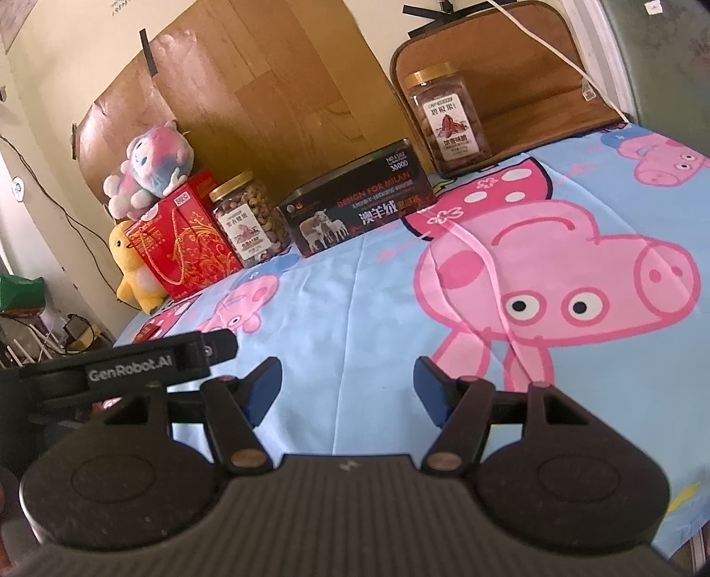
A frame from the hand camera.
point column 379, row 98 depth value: 51.8cm
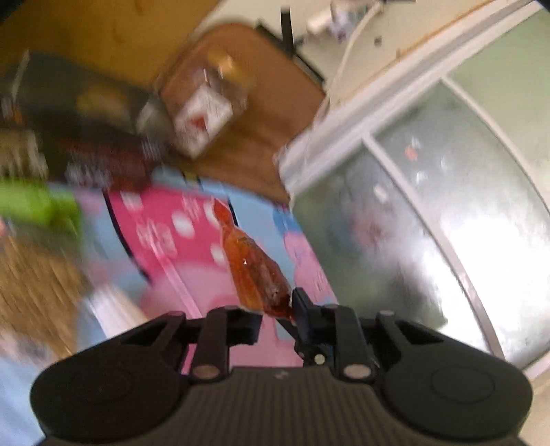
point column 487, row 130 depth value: 39.6cm
